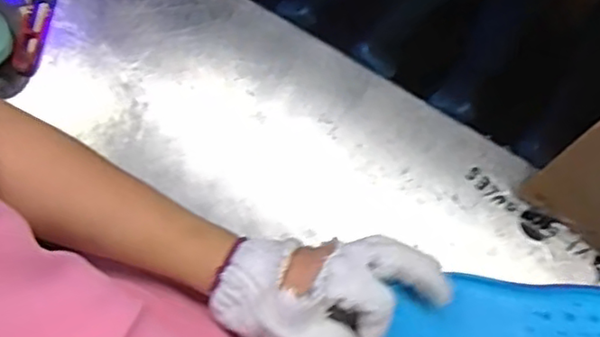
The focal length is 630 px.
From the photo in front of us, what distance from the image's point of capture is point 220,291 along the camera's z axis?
1.411 feet

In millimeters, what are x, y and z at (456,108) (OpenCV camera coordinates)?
(153, -59, 612)

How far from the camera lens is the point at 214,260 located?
435 millimetres

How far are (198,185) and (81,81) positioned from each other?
14.9 cm

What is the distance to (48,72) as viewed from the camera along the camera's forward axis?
1.986ft

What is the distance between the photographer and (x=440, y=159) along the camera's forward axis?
0.562m

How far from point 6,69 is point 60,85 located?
0.048 metres

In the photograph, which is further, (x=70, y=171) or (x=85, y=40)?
(x=85, y=40)

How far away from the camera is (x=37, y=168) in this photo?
40.6 centimetres

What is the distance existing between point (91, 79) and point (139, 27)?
0.067m

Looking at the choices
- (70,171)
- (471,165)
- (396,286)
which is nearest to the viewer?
(70,171)

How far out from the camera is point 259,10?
0.611 metres

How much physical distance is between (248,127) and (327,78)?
0.282 ft

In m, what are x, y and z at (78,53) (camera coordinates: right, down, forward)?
(-0.207, -0.107, 0.611)

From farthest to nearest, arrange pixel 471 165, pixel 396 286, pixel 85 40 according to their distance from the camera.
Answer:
1. pixel 85 40
2. pixel 471 165
3. pixel 396 286

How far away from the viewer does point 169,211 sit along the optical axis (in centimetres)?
44.4

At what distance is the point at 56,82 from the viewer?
23.66 inches

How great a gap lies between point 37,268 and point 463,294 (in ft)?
1.042

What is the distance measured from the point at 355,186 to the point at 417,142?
0.068m

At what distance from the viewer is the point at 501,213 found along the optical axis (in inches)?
21.41

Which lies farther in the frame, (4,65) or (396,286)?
(4,65)

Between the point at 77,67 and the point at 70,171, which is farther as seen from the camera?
the point at 77,67

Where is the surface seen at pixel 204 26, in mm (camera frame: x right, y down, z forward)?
(-89, -134, 608)
